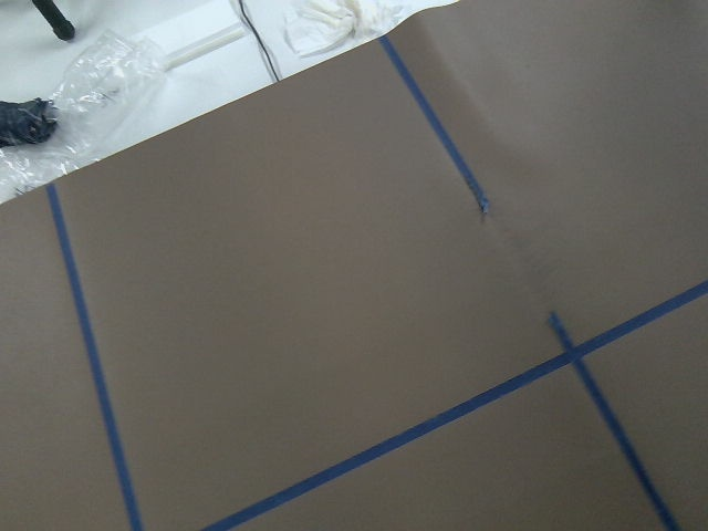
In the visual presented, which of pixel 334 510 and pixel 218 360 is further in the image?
pixel 218 360

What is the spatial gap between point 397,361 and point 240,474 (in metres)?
0.168

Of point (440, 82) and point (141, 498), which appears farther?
point (440, 82)

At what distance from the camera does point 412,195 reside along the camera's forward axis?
516mm

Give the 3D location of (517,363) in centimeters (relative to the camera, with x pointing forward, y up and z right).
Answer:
(45.5, -8.4, 14.4)

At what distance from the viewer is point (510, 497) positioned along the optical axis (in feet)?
1.384

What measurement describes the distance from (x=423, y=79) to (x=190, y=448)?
43.8 cm

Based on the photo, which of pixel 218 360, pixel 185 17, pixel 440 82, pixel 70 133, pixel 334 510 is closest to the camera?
pixel 334 510

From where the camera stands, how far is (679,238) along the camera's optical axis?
479mm

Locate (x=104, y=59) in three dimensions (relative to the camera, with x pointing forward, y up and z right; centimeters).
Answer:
(68.7, 28.0, -33.5)

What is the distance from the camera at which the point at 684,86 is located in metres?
0.528

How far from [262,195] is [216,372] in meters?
0.183

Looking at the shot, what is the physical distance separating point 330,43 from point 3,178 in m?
0.464

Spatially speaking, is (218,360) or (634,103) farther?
(634,103)

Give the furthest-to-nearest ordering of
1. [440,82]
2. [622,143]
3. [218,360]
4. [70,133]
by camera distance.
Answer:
[70,133] > [440,82] > [622,143] > [218,360]

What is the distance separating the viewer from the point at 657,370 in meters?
0.444

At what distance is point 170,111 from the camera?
694 mm

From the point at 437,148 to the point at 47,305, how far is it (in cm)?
42.3

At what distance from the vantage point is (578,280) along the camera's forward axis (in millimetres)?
474

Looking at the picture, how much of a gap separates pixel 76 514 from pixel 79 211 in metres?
0.294

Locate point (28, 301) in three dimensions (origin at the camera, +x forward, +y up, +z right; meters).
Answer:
(0.513, -0.033, -0.326)

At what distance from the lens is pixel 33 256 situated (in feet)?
1.736

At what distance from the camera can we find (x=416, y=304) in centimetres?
48.0
